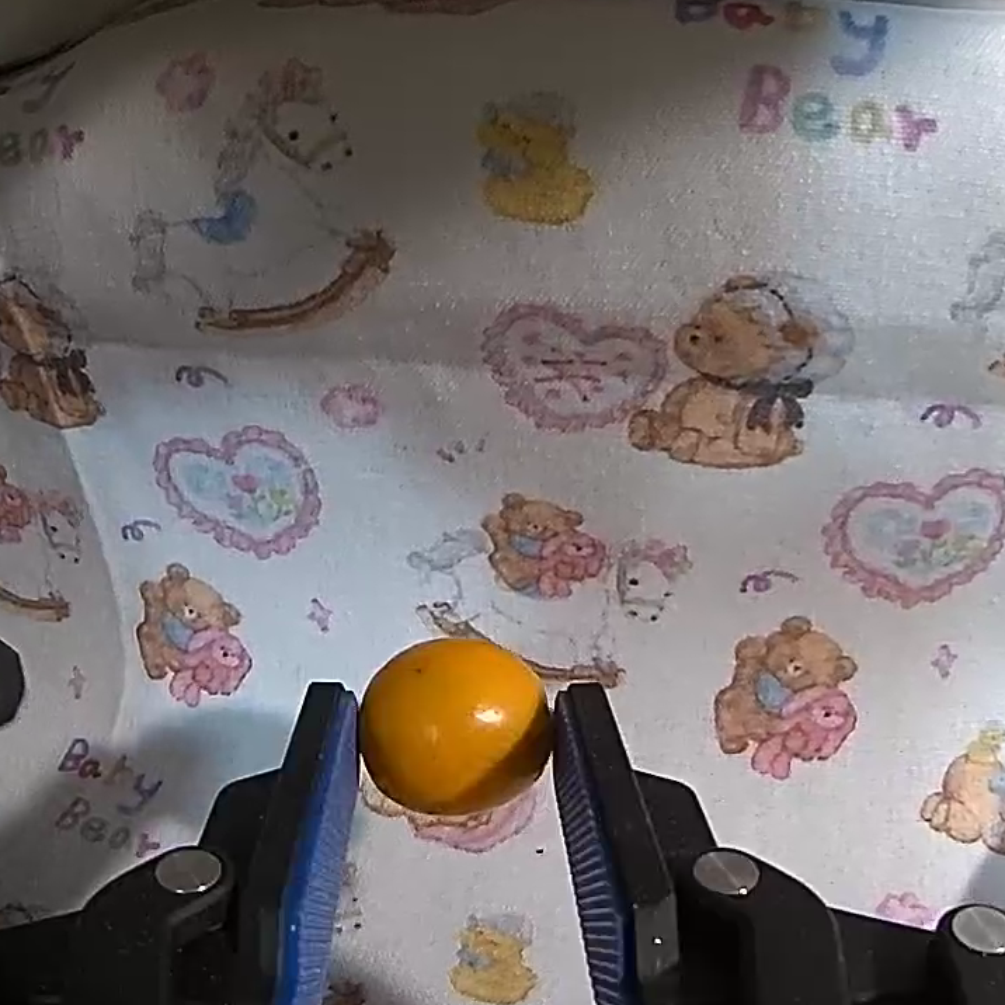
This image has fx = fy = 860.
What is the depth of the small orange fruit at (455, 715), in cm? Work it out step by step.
Actual size ~ 2.6 cm
Endpoints: (455, 637), (455, 817)
Apparent size = 817 - 637 = 180 px
Depth = focal length * actual size / apparent size = 860 * 2.6 / 180 = 12.4 cm
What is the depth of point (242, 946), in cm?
6.8
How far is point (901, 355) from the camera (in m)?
0.119
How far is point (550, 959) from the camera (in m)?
0.142
